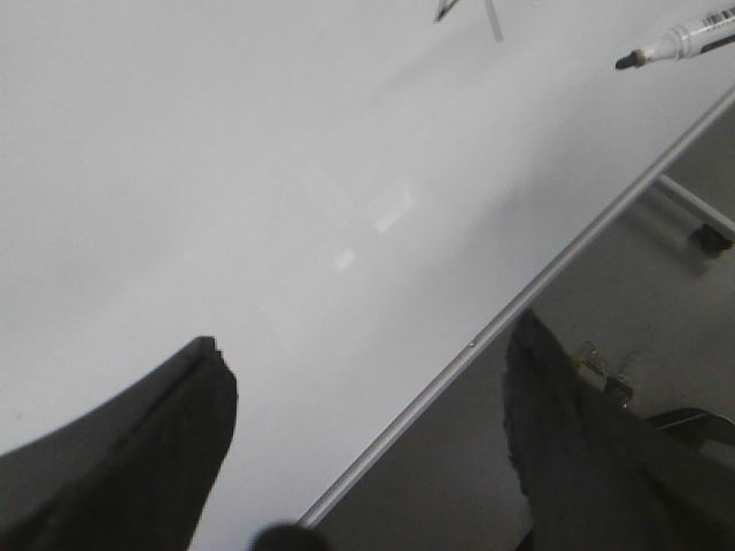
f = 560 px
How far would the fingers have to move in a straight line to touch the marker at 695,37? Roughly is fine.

approximately 0.21 m

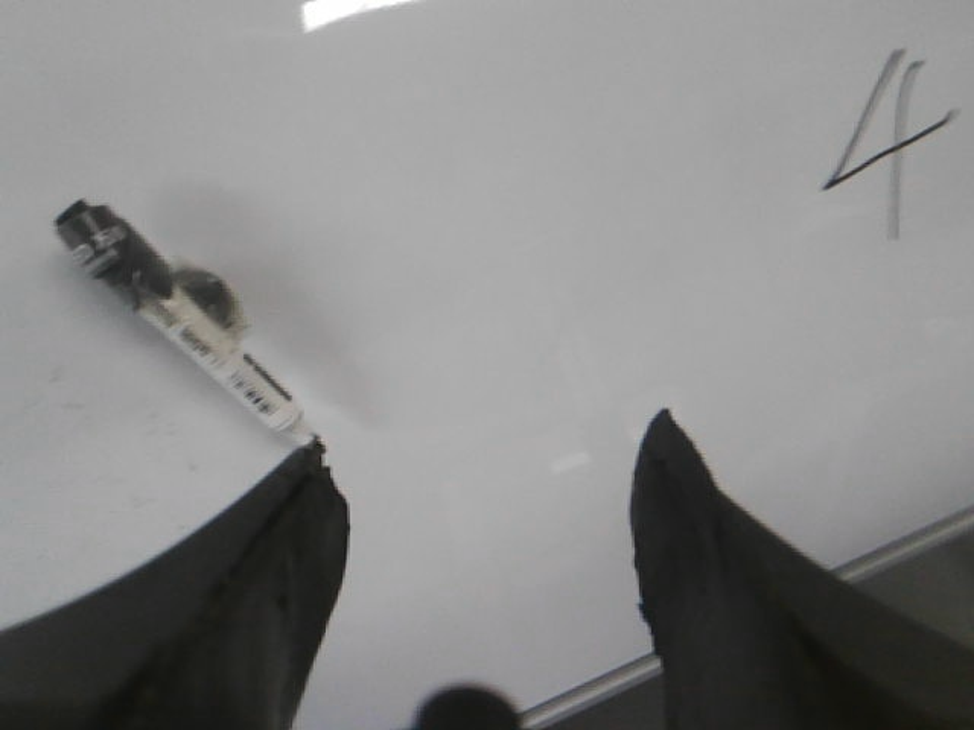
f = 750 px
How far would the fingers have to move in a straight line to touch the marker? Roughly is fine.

approximately 0.20 m

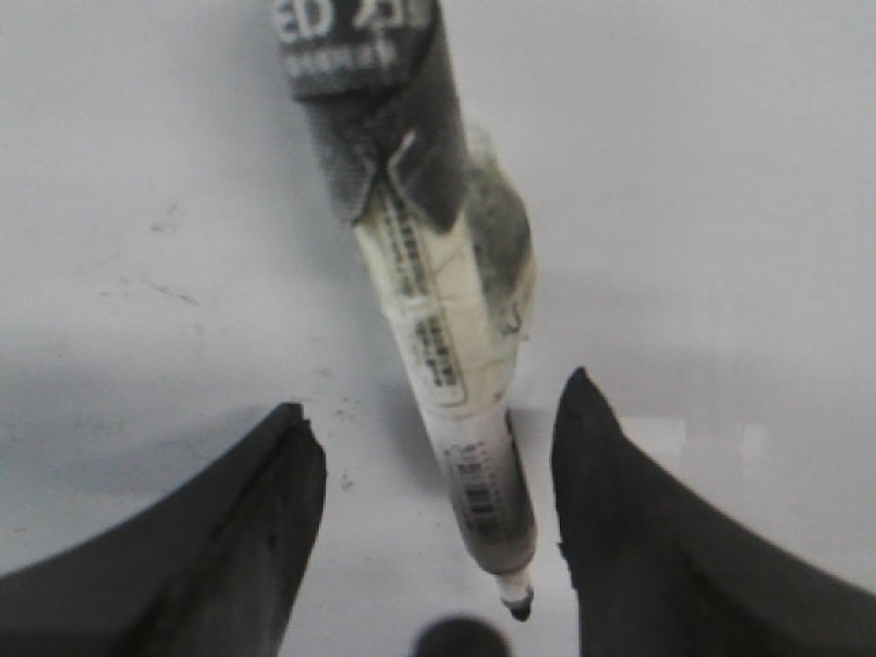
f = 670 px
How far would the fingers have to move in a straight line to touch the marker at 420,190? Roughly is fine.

approximately 0.06 m

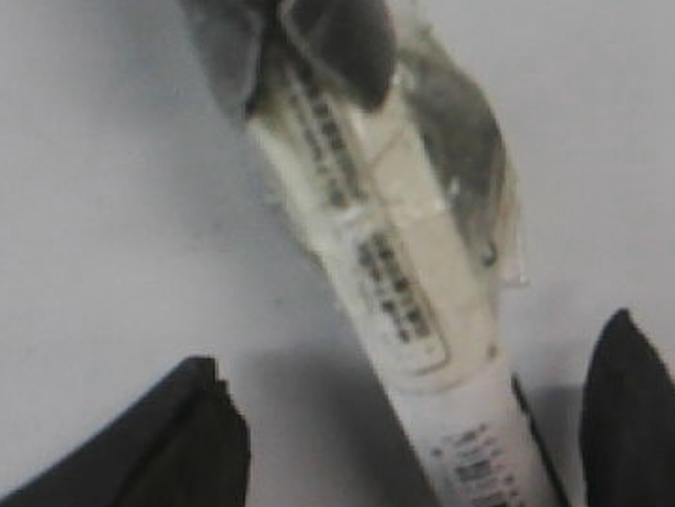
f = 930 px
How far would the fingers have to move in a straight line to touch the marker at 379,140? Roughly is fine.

approximately 0.05 m

